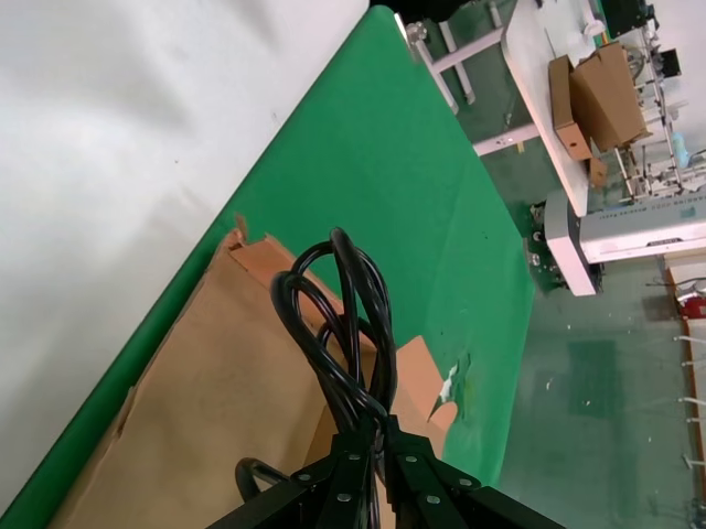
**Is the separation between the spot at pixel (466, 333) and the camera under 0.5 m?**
no

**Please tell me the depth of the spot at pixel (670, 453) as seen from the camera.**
It's roughly 4.970 m from the lens.

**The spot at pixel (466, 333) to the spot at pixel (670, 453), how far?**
My estimate is 5.916 m.

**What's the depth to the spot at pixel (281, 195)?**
0.424 m.

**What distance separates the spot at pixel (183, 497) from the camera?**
The depth is 0.307 m.

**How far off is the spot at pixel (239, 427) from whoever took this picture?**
Around 0.350 m.

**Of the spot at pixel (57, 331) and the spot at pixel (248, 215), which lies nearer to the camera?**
The spot at pixel (57, 331), I think.

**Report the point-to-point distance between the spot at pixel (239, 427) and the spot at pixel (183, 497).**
I get 0.063 m.

